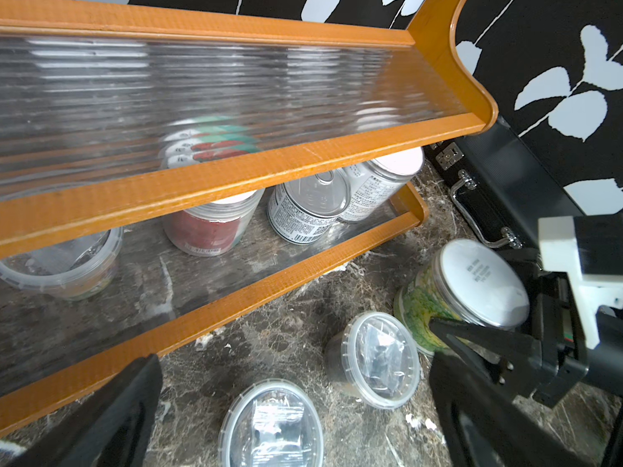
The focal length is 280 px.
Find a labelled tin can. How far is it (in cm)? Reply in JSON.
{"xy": [307, 203], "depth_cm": 26.9}
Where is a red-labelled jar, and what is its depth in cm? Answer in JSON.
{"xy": [204, 229], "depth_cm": 22.7}
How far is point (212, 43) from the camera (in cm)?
20.7
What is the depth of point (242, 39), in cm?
22.1
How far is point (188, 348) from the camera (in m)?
0.244
